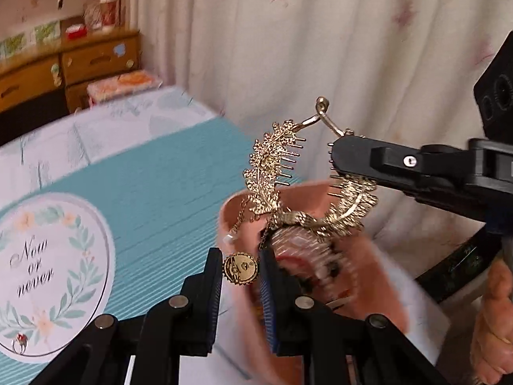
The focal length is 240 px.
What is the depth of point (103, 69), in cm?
80.0
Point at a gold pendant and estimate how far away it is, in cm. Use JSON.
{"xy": [241, 269], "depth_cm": 12.1}
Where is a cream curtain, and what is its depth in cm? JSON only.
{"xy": [317, 25], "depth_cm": 30.7}
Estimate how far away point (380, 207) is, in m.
0.282
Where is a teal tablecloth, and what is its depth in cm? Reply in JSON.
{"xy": [158, 184], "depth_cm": 28.4}
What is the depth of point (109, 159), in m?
0.304
